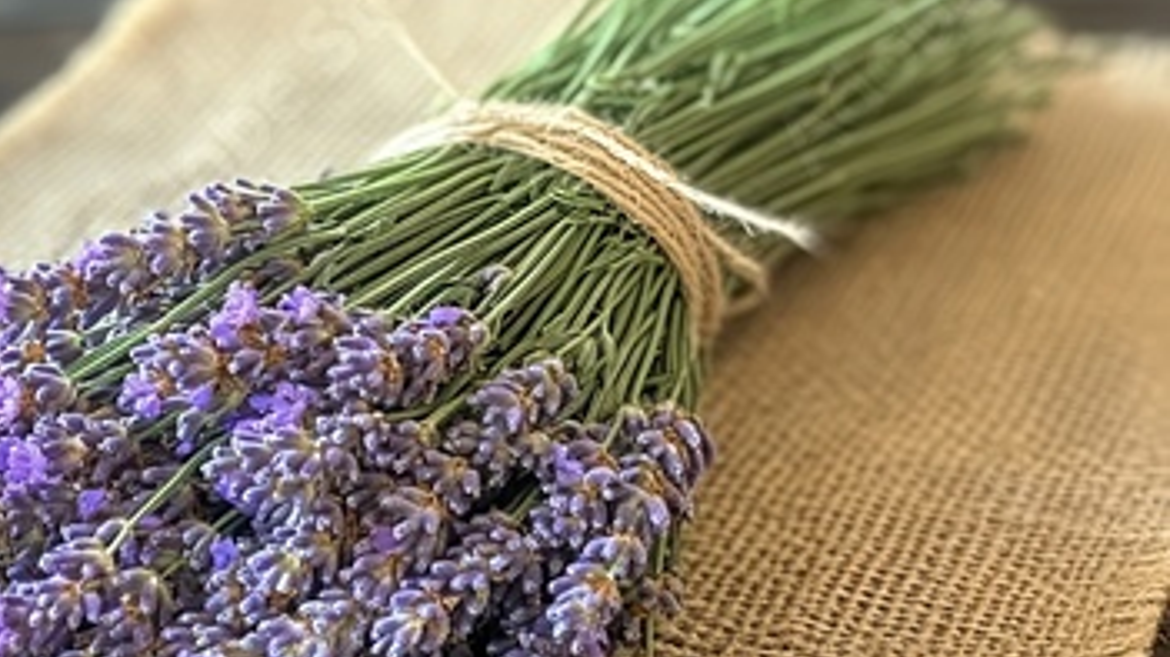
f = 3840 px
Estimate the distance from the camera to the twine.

68.8 centimeters.

